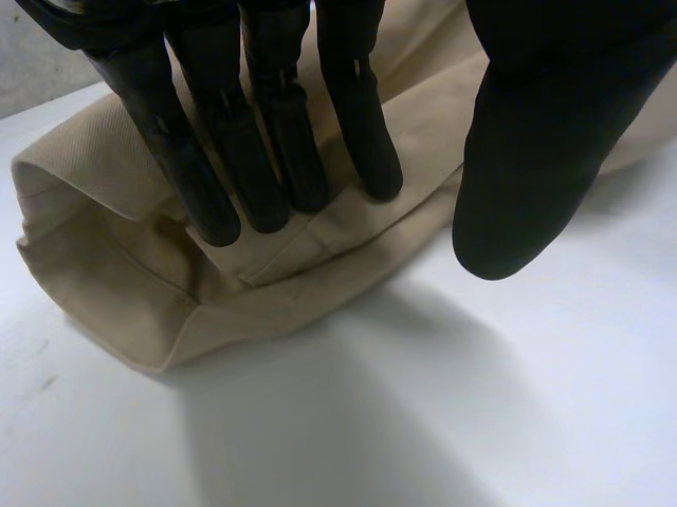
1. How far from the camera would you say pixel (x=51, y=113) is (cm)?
The camera is separated from pixel (x=51, y=113) by 54.5 centimeters.
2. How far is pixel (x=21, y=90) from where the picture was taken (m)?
The distance between the lens and pixel (x=21, y=90) is 0.569 meters.
